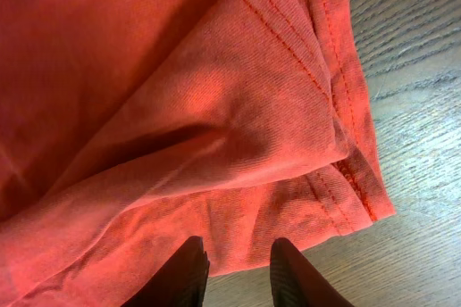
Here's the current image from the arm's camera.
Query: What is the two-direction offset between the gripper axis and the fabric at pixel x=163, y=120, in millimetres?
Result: Correction is 31 mm to the left and 30 mm up.
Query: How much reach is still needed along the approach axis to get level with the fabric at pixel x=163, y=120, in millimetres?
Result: Around 43 mm to go.
